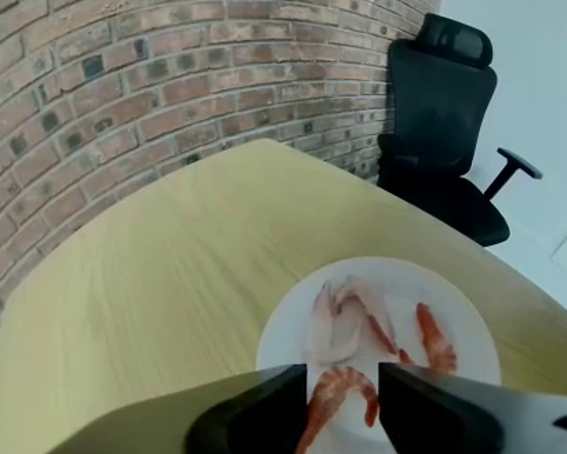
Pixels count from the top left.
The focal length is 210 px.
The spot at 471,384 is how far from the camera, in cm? 4.0 centimetres
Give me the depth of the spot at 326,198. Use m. 0.243 metres
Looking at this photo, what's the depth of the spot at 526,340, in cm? 7.4 centimetres
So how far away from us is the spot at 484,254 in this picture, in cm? 14.3 centimetres
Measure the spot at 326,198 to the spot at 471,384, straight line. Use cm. 22.3 centimetres
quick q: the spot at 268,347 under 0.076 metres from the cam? nope
